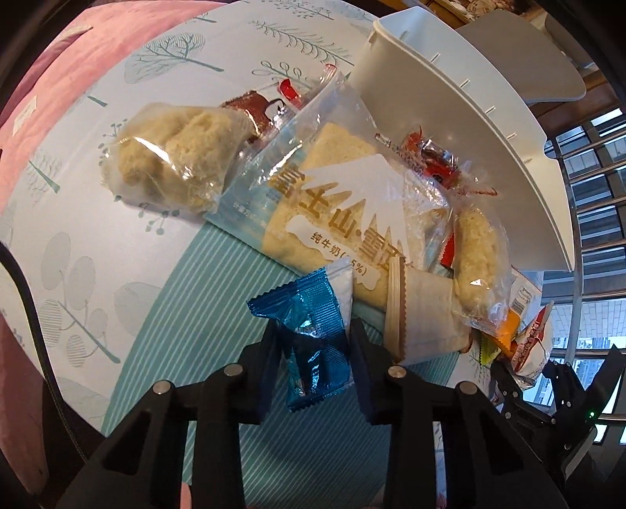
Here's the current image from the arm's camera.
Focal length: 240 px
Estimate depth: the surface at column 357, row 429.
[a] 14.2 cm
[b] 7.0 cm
a

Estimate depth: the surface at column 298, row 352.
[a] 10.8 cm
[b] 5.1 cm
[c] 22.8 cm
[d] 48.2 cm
a

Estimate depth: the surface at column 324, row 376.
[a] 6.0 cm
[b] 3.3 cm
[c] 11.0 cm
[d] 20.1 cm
c

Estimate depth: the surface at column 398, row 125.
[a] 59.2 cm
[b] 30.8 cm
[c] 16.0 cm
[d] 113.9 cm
c

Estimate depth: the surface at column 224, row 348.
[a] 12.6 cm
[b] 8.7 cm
a

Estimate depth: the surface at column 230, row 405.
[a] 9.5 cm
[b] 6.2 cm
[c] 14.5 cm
b

